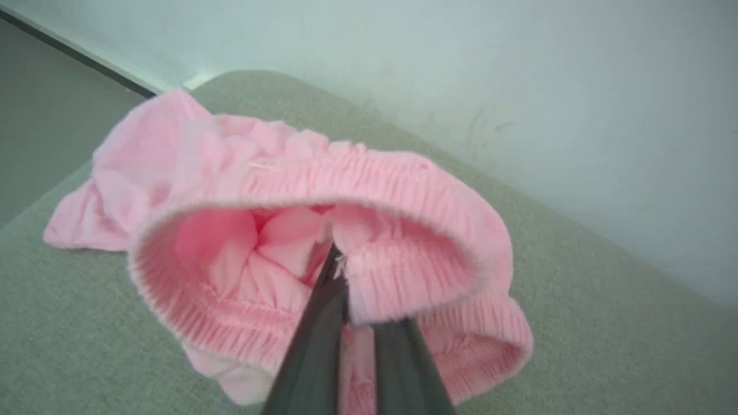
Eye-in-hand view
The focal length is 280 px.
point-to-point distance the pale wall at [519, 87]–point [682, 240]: 12.1 inches
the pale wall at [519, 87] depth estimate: 13.1 inches
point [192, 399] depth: 6.4 inches
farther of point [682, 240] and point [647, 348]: point [682, 240]
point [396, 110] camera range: 17.0 inches
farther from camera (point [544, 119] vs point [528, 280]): point [544, 119]
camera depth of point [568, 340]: 9.4 inches
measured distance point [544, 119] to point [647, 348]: 10.3 inches
